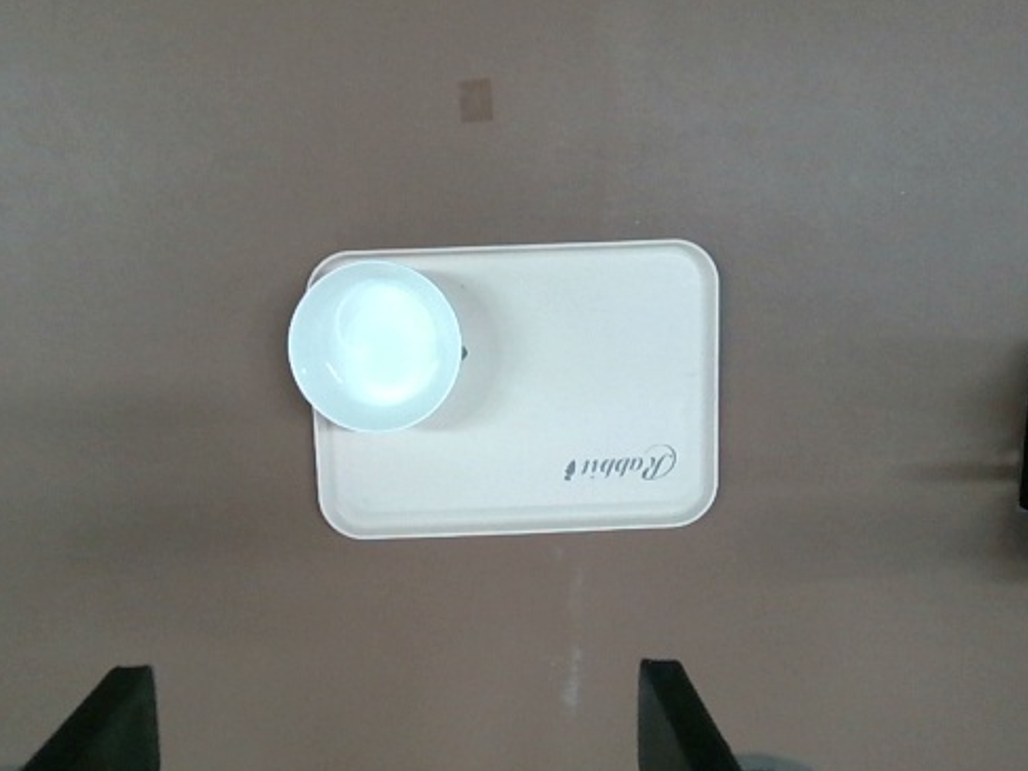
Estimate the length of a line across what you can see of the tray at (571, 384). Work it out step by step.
Actual span ≈ 21.8 cm
Edge pixels: (512, 247), (522, 532)
Span in pixels = √((522 − 512)² + (532 − 247)²) = 285 px
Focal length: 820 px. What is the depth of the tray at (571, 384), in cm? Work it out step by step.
Depth = focal length × actual span / span in pixels = 820 × 21.8 / 285 = 62.7 cm
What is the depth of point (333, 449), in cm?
62.5
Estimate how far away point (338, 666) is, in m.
0.650
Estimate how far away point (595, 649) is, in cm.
65.0
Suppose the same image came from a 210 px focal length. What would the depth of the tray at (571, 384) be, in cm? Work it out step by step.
Depth = focal length × actual span / span in pixels = 210 × 21.8 / 285 = 16.1 cm
